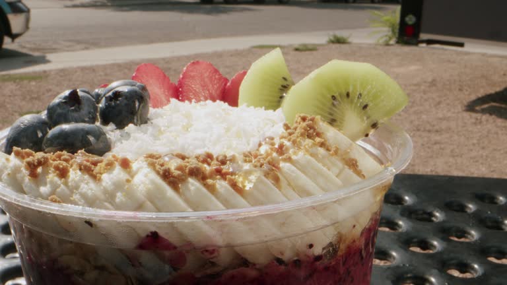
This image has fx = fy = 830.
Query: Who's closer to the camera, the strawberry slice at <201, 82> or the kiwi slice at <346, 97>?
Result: the kiwi slice
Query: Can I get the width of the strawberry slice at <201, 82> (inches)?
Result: 0.7in
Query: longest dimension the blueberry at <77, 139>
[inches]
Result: 0.7in
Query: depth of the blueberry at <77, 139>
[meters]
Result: 0.235m
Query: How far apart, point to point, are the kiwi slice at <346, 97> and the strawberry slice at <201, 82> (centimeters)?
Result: 6.9cm
